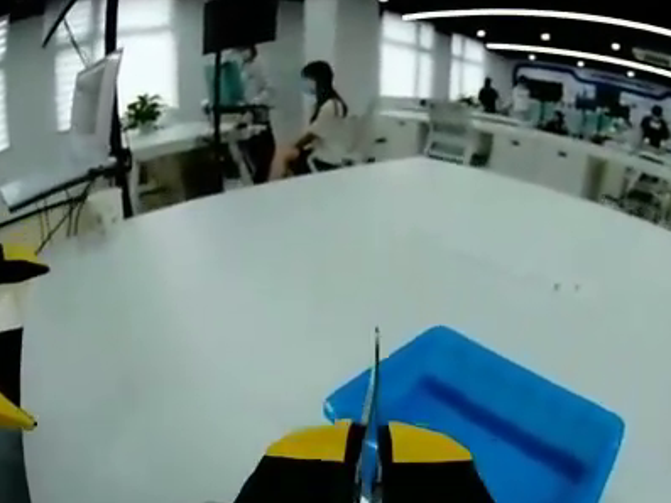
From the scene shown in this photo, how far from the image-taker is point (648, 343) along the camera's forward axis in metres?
0.28

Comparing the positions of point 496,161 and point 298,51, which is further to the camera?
point 298,51

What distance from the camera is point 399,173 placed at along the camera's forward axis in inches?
37.18

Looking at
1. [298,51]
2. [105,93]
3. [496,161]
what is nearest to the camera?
[105,93]

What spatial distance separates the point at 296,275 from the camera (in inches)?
17.47

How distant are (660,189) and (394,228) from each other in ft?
13.91

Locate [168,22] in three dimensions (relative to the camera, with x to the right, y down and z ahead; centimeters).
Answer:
(-217.0, -285.0, 346.6)

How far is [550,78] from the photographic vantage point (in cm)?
427.4

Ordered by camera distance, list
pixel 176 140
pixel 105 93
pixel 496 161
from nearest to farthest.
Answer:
pixel 105 93
pixel 176 140
pixel 496 161

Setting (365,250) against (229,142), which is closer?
(365,250)

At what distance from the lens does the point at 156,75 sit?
3.68 m

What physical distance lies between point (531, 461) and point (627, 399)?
0.13m

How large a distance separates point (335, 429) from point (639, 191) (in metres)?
4.59

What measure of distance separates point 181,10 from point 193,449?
4.96 m

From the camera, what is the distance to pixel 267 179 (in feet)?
7.80

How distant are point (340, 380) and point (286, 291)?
154mm

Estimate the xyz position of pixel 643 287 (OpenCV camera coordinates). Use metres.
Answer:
(0.456, 0.055, 0.387)

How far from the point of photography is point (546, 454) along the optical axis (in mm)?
192

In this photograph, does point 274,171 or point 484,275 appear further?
point 274,171

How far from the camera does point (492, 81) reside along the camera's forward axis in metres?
4.95

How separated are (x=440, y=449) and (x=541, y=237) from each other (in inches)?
22.99

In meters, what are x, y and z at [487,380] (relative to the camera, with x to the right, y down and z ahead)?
(0.110, 0.096, 0.233)

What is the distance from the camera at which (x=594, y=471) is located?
148 millimetres
